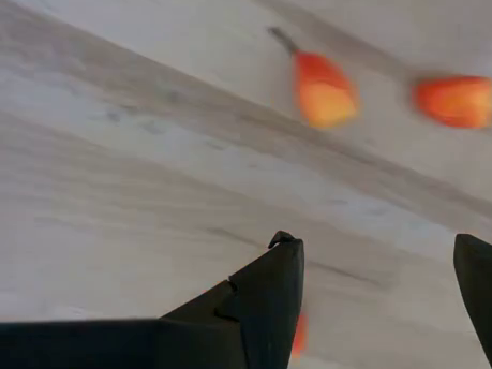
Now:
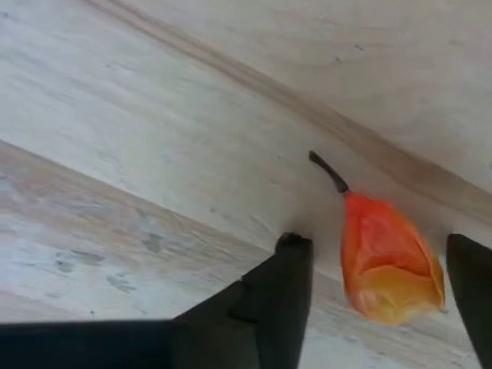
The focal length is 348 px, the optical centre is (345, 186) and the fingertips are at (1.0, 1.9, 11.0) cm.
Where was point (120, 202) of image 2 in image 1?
[150, 68]
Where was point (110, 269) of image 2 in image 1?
[144, 118]
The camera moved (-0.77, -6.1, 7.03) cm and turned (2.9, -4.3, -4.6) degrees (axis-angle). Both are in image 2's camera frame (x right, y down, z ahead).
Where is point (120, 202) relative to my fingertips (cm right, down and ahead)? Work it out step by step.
Same point in image 1: (150, 68)
Lens distortion: small
Corrected for the turn = (150, 68) rotated by (-2.9, 4.3, 4.6) degrees = (194, 78)
Shift in y = 78 - 202 = -124 px
Pixels from centre = 78 - 186 = -108 px
Depth = (focal length * move down - pixels from centre * move ahead) / shift = (348 * (-6.1) - (-108) * 7.03) / (-124) = (-2122.8 - (-759.24)) / (-124) = -1363.56 / (-124) = 11.0 cm
Right of the camera = (x - centre x) * depth / focal length = (120 - 345) * 11.0 / 348 = -7.1 cm
Down from the camera = (y - centre y) * depth / focal length = (202 - 186) * 11.0 / 348 = 0.5 cm
Offset = (right, down, depth) - fingertips = (-7.1, 0.5, 11.0) - (1.0, 1.9, 11.0) = (-8.1, -1.4, 0.0) cm
Between the fingers? no
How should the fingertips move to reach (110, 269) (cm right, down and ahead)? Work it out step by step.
Same point in image 1: (144, 118)
Lens distortion: small
Corrected for the turn = (144, 118) rotated by (-2.9, 4.3, 4.6) degrees = (184, 124)
Shift in y = 124 - 269 = -145 px
Pixels from centre = 124 - 186 = -62 px
Depth = (focal length * move down - pixels from centre * move ahead) / shift = (348 * (-6.1) - (-62) * 7.03) / (-145) = (-2122.8 - (-435.86)) / (-145) = -1686.94 / (-145) = 11.6 cm
Right of the camera = (x - centre x) * depth / focal length = (110 - 345) * 11.6 / 348 = -7.8 cm
Down from the camera = (y - centre y) * depth / focal length = (269 - 186) * 11.6 / 348 = 2.8 cm
Offset = (right, down, depth) - fingertips = (-7.8, 2.8, 11.6) - (1.0, 1.9, 11.0) = (-8.8, 0.9, 0.6) cm
Between the fingers? no
